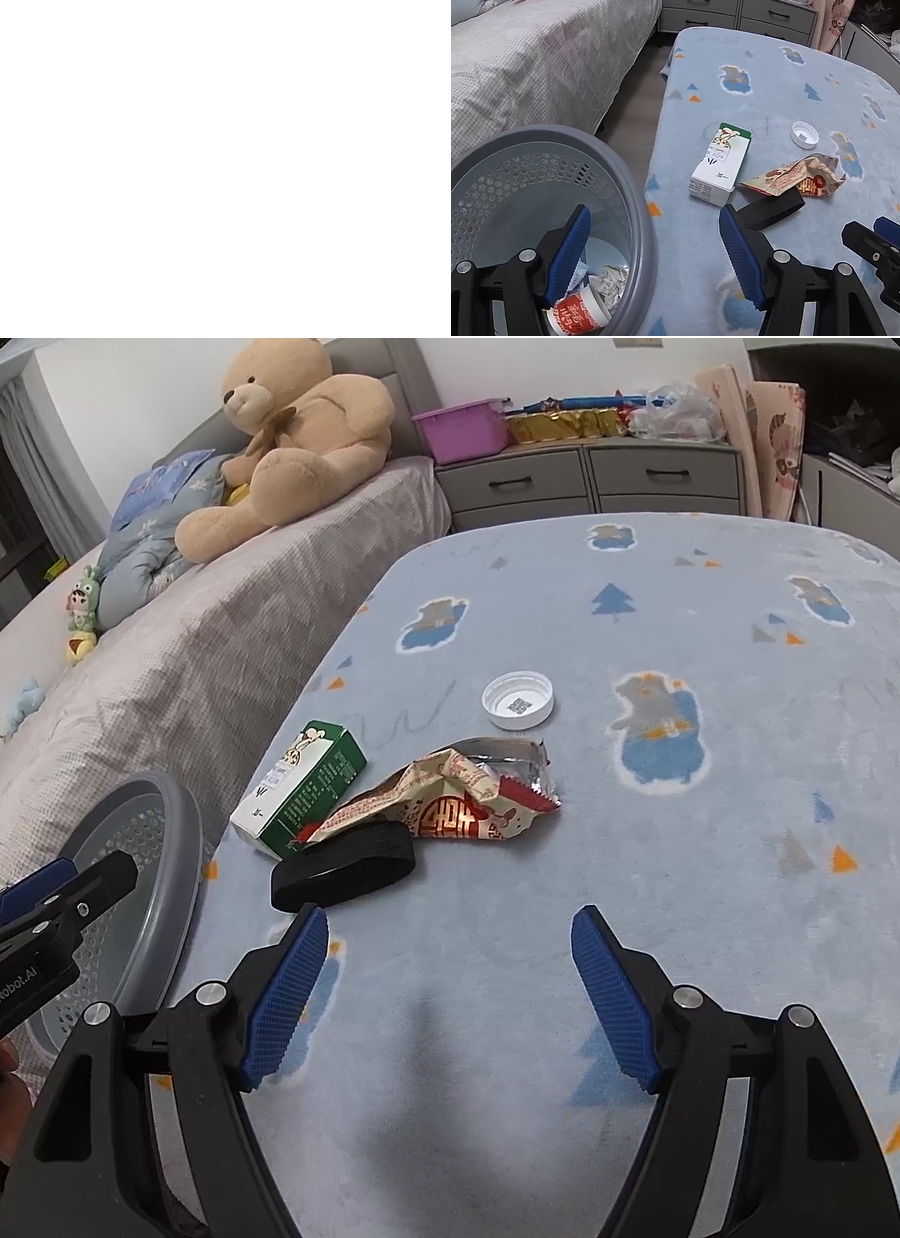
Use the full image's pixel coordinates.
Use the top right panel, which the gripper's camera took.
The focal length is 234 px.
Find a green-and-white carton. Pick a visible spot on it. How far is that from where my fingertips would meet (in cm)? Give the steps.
Where the fingertips would meet: at (654, 216), depth ≈ 13.1 cm
Green-and-white carton: at (720, 164), depth ≈ 20.0 cm
Ahead = object depth - fingertip depth = 20.0 - 13.1 = 6.9 cm
Right of the fingertips ≈ 5.8 cm
Down from the fingertips ≈ -2.7 cm
Distance = √(ahead² + right² + down²) = √(6.9² + 5.8² + (-2.7)²) = 9.4 cm
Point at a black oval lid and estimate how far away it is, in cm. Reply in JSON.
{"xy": [773, 211], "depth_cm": 17.3}
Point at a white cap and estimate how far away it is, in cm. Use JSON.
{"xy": [804, 134], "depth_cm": 26.2}
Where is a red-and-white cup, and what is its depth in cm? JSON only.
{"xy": [577, 312], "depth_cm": 25.0}
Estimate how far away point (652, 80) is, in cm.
111.5
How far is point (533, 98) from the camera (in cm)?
41.0
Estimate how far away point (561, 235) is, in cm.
8.8
